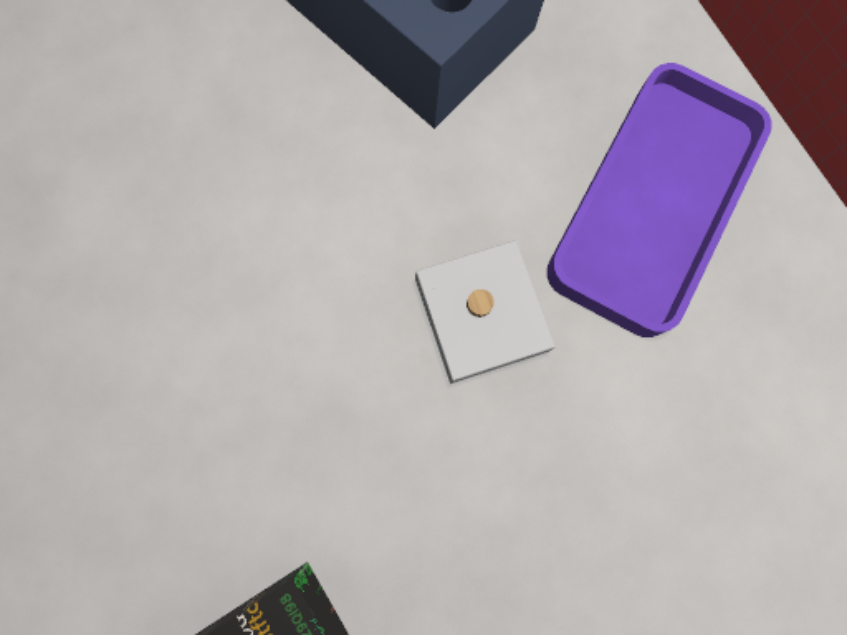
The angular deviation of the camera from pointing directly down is 11°.
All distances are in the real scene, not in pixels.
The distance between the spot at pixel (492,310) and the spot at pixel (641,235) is 112 millimetres.
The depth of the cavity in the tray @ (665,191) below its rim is 16 millimetres.
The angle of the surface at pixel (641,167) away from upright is 90°.
